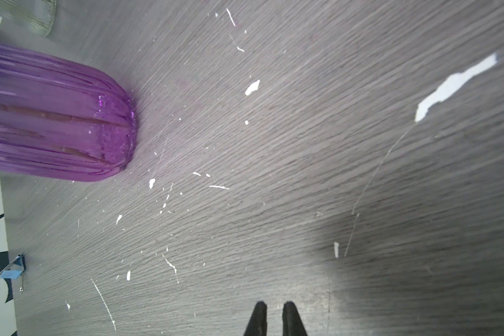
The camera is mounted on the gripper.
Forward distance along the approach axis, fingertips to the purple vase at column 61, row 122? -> About 0.126 m.
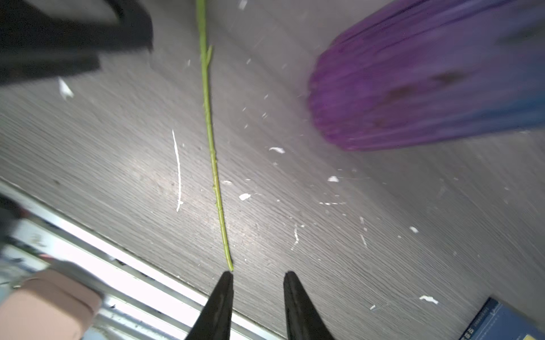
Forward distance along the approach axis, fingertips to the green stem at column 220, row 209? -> About 0.110 m.
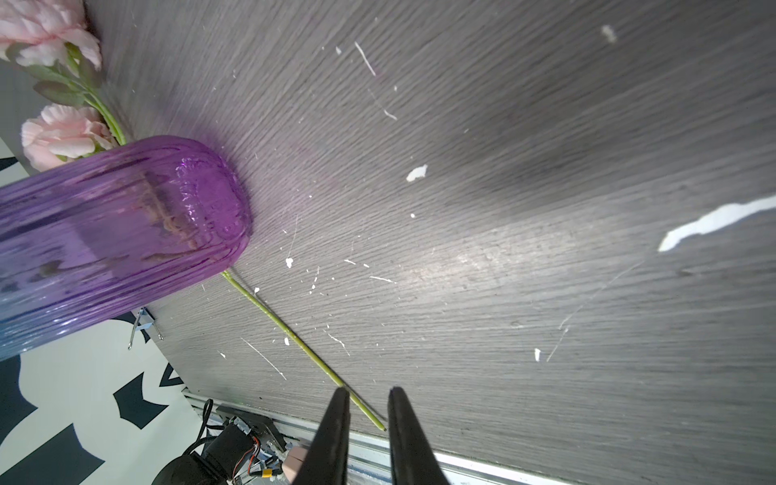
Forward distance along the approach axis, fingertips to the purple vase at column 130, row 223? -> About 0.101 m.
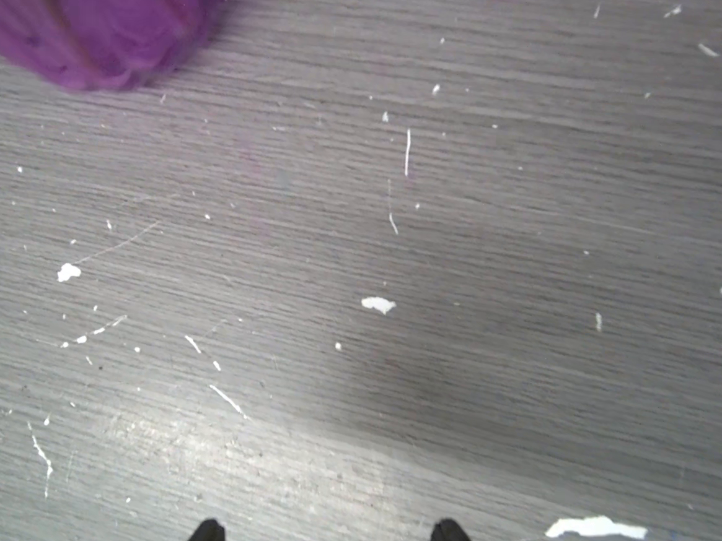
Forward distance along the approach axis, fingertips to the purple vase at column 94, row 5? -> About 0.117 m.
